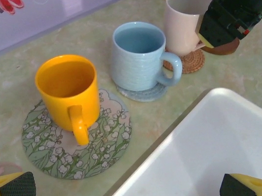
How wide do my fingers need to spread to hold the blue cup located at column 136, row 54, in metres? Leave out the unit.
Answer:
0.109
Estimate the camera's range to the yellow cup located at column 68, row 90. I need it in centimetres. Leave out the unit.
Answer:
33.1
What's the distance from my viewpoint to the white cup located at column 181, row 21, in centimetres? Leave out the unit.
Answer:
31.5
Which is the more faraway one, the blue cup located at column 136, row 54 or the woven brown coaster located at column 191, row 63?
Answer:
woven brown coaster
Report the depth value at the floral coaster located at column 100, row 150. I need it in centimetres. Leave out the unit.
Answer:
30.5
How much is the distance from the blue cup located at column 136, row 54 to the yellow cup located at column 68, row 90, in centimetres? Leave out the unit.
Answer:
13.0
